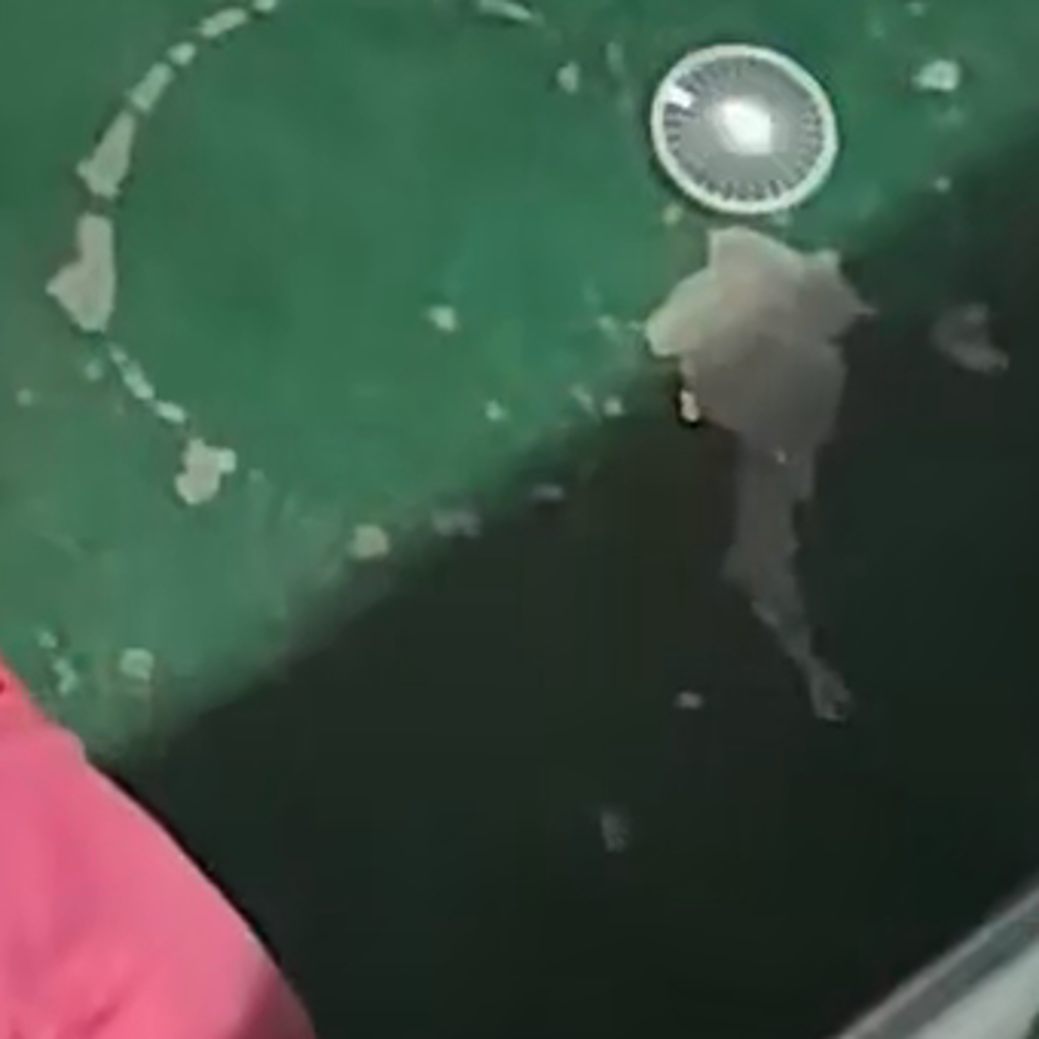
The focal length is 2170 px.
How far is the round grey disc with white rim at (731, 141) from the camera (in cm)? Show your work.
Edges: (648, 132), (839, 132)
True span: about 9.6 cm
Span in pixels = 839 - 648 = 191 px
Depth = focal length * true span / span in pixels = 2170 * 9.6 / 191 = 109.1 cm
